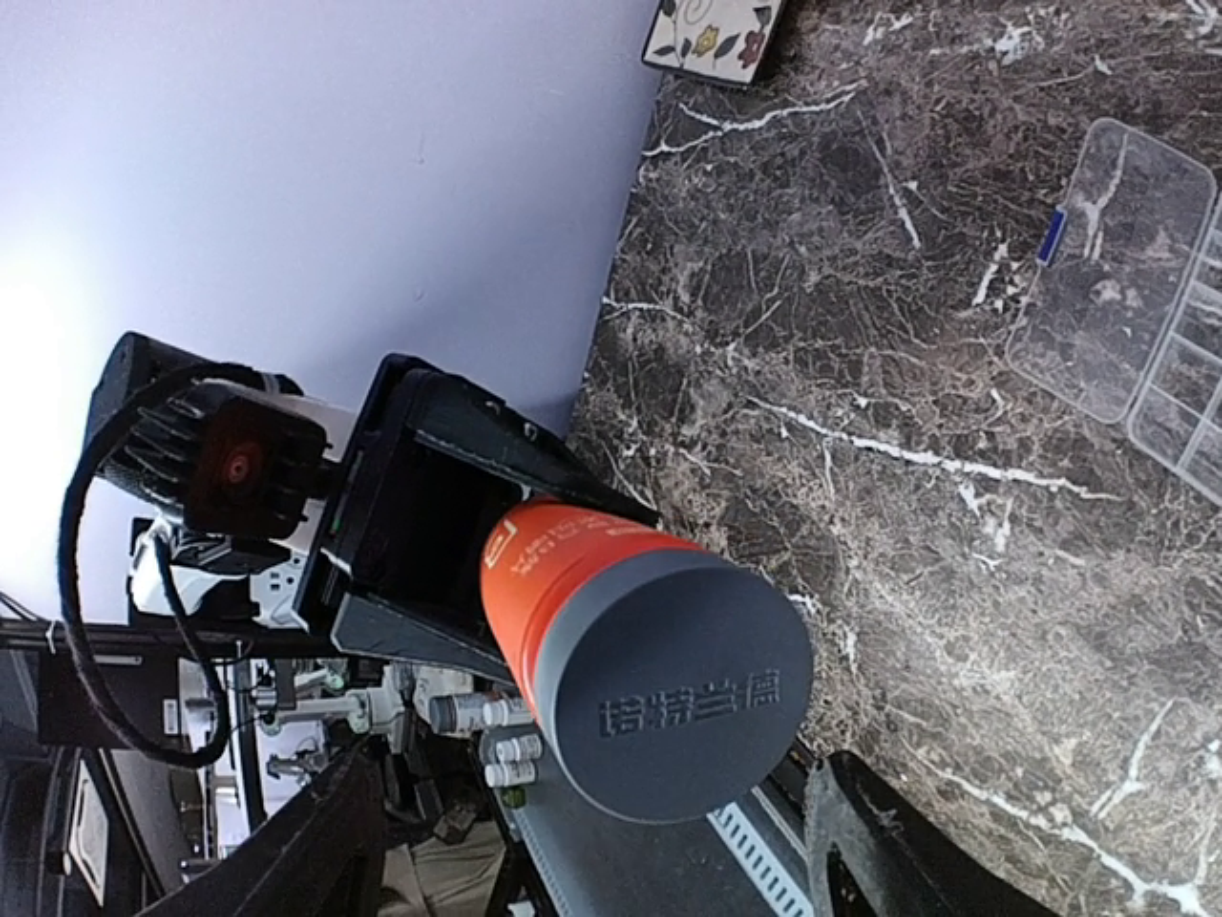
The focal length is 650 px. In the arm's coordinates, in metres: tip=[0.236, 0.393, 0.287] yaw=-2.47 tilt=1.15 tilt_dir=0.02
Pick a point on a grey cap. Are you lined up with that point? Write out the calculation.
Grey cap: pixel (676, 663)
Going straight down, the gripper lands at: (765, 751)
Gap right in the picture ≈ -0.004 m
Gap up in the picture ≈ 0.020 m
Picture right, in the arm's axes = (cos(yaw), sin(yaw)) = (cos(-2.47), sin(-2.47)) = (-0.783, -0.622)
Picture up, in the arm's axes = (-sin(yaw), cos(yaw)) = (0.622, -0.783)
Move = gap right × picture right + gap up × picture up = -0.004 × (-0.783, -0.622) + 0.020 × (0.622, -0.783) = (0.016, -0.013) m
Goal = tip + move = (0.236, 0.393) + (0.016, -0.013) = (0.252, 0.380) m
Distance to move = √(0.016² + (-0.013)²) = 0.021 m
Lined up (within 0.02 m)? 0.021 ≥ 0.02, so no
